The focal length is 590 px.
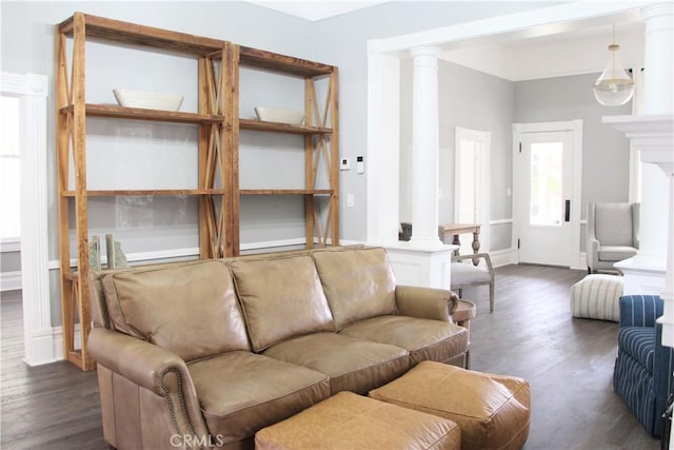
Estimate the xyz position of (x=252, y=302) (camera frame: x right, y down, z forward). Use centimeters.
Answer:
(-42, 39, 296)

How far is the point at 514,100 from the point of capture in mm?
9031

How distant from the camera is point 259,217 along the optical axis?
536cm

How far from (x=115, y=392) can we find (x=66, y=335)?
1844mm

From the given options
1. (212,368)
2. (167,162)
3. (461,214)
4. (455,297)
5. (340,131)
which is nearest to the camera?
(212,368)

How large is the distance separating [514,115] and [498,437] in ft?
24.3

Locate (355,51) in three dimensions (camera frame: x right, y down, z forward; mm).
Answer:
(167, -1579, 5383)

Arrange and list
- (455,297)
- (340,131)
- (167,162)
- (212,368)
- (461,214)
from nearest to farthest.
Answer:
(212,368)
(455,297)
(167,162)
(340,131)
(461,214)

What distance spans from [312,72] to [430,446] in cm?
407

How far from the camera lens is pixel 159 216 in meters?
4.66

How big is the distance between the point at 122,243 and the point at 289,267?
1819 mm

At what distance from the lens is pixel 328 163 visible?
561 cm

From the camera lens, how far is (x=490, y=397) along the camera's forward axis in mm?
2473

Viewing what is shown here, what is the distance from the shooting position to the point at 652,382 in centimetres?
288

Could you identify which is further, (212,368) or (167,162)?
(167,162)

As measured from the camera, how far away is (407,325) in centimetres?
332

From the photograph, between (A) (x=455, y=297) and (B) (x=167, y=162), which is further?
(B) (x=167, y=162)

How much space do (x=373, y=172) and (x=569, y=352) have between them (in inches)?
86.2

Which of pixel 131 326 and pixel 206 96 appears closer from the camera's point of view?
pixel 131 326

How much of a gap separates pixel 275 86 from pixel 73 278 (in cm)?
250

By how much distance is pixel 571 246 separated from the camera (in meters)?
8.58

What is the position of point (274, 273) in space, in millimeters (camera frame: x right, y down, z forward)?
(-329, 254, 3109)

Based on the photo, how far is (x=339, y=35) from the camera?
551 centimetres
